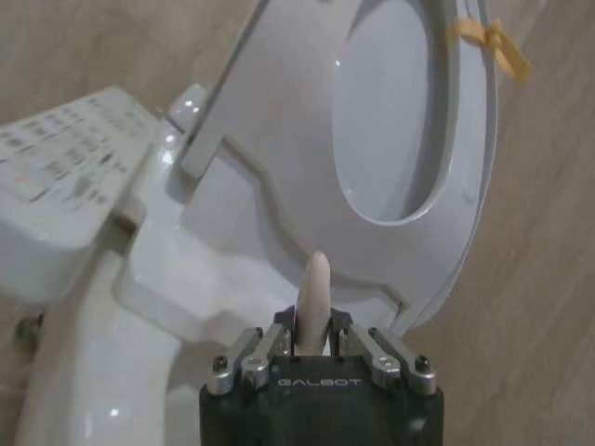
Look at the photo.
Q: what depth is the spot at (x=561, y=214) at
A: 59.9 centimeters
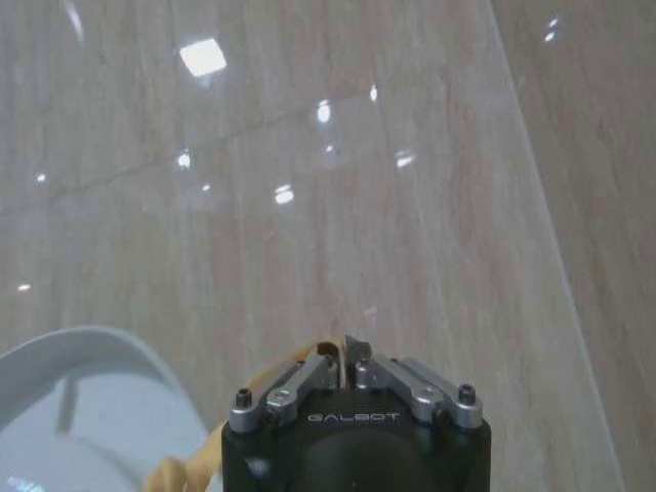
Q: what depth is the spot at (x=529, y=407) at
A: 45.8 centimeters
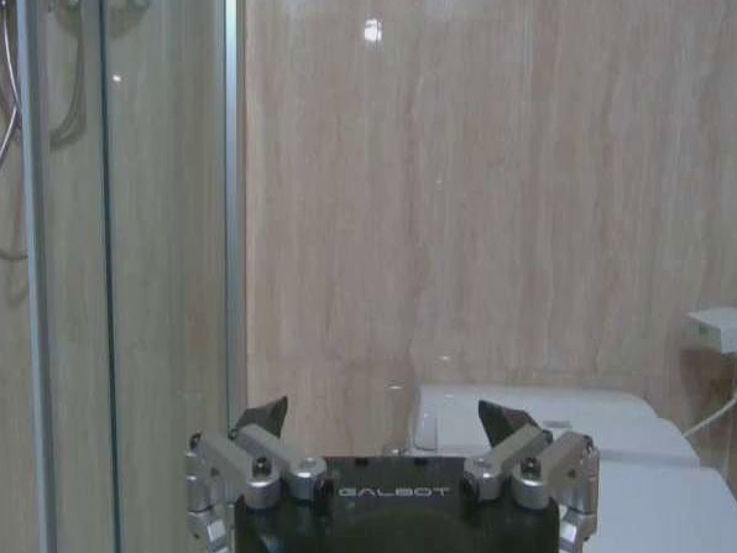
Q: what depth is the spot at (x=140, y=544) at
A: 55.2 centimeters
